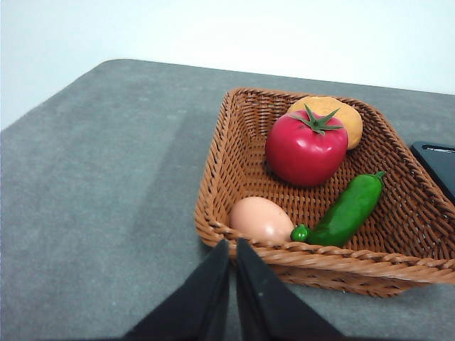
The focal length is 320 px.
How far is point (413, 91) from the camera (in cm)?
70.3
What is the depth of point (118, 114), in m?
0.465
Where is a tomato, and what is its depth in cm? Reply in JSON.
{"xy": [306, 145], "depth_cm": 30.1}
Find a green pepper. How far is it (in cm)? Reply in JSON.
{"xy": [348, 213], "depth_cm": 27.1}
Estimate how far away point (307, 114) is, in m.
0.330
